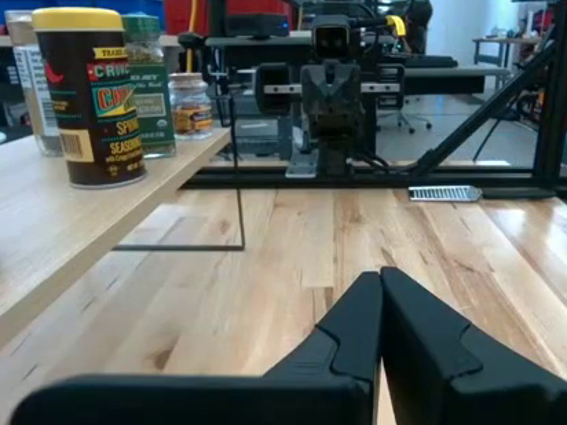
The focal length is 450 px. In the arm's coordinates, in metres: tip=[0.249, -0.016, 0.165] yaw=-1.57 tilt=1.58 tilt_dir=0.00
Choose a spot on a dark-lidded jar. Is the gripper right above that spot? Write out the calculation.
Dark-lidded jar: at (149, 74)
Spot straight below the gripper: below the image
Offset right in the image ≈ -0.168 m
Offset up in the image ≈ 0.272 m
Image right, in the arm's axes = (cos(yaw), sin(yaw)) = (cos(-1.57), sin(-1.57)) = (0.001, -1.000)
Image up, in the arm's axes = (-sin(yaw), cos(yaw)) = (1.000, 0.001)
Move = offset right * image right + offset up * image up = -0.168 * (0.001, -1.000) + 0.272 * (1.000, 0.001) = (0.272, 0.168) m
Target = tip + move = (0.249, -0.016) + (0.272, 0.168) = (0.521, 0.152) m
Length of the move = sqrt(0.272^2 + 0.168^2) = 0.320 m
Lined up (within 0.02 m)? 0.320 >= 0.02, so no
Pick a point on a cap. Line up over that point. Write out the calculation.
Cap: at (51, 19)
Spot straight below the gripper: below the image
Offset right in the image ≈ -0.185 m
Offset up in the image ≈ 0.186 m
Image right, in the arm's axes = (cos(yaw), sin(yaw)) = (cos(-1.57), sin(-1.57)) = (0.001, -1.000)
Image up, in the arm's axes = (-sin(yaw), cos(yaw)) = (1.000, 0.001)
Move = offset right * image right + offset up * image up = -0.185 * (0.001, -1.000) + 0.186 * (1.000, 0.001) = (0.186, 0.185) m
Target = tip + move = (0.249, -0.016) + (0.186, 0.185) = (0.435, 0.169) m
Length of the move = sqrt(0.186^2 + 0.185^2) = 0.262 m
Lined up before moving (within 0.02 m)? 0.262 >= 0.02, so no
